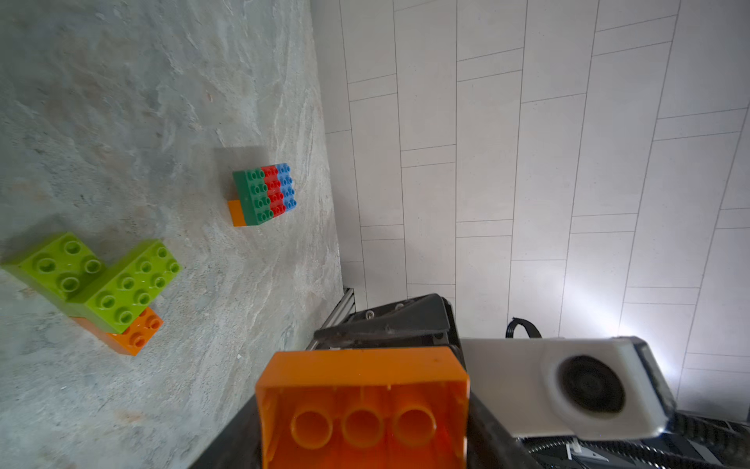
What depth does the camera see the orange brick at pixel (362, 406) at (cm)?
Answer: 7.2 centimetres
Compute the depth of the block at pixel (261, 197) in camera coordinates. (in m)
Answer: 0.335 metres
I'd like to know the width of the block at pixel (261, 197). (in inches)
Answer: 1.3 inches
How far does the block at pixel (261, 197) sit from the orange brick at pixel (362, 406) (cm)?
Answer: 31.0 centimetres
